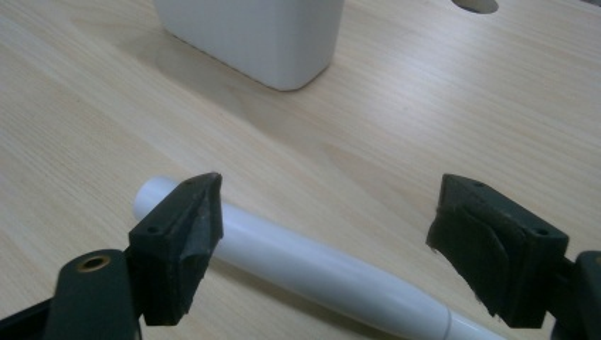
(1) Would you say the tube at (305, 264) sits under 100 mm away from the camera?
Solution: no
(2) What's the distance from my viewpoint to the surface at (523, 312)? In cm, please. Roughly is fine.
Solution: ~7 cm
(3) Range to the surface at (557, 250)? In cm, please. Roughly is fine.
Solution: ~6 cm
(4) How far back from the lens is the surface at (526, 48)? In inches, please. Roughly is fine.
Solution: ~11 in
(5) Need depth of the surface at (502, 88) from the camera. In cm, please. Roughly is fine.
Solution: ~24 cm
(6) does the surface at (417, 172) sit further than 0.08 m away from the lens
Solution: yes
